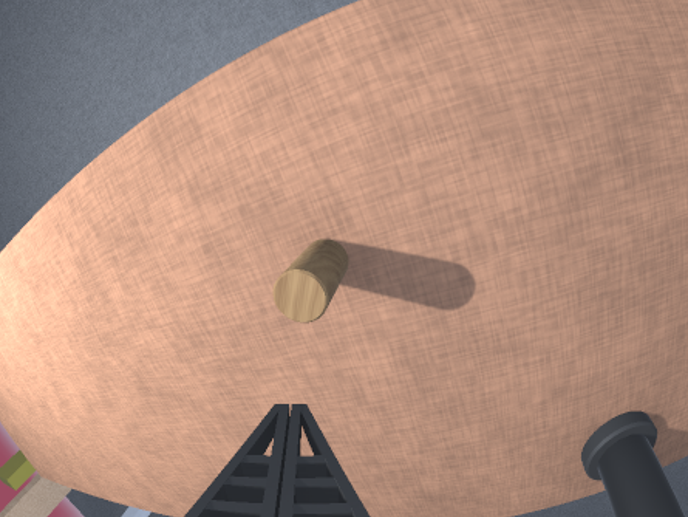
1. Estimate the camera's range to the cylinder at 311,280. (Unit: meters)
About 0.204 m
2. What is the direct line distance between the spot at 483,260 and the cylinder at 311,280 (meters)?
About 0.129 m
3. Please determine how far apart the spot at 169,158 and the spot at 527,102 are. (Unit: meters)
About 0.280 m
4. Camera distance of the spot at 517,503 (meters)?
About 0.325 m
5. please estimate depth for the spot at 169,158
(Unit: meters)
About 0.272 m
